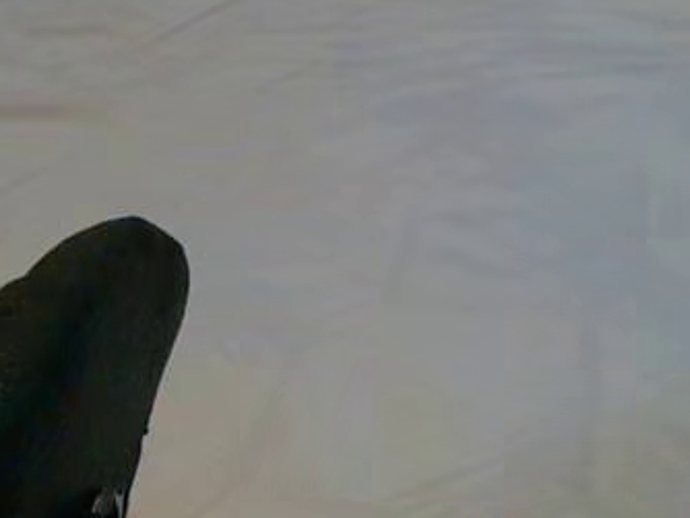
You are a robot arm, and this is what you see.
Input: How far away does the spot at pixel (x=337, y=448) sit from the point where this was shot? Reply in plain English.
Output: Measured from the camera, the spot at pixel (x=337, y=448) is 32.9 cm away.
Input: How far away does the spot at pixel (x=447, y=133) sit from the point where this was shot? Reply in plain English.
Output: Measured from the camera, the spot at pixel (x=447, y=133) is 47.6 cm away.
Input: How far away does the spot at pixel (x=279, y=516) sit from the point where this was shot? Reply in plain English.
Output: Measured from the camera, the spot at pixel (x=279, y=516) is 31.2 cm away.
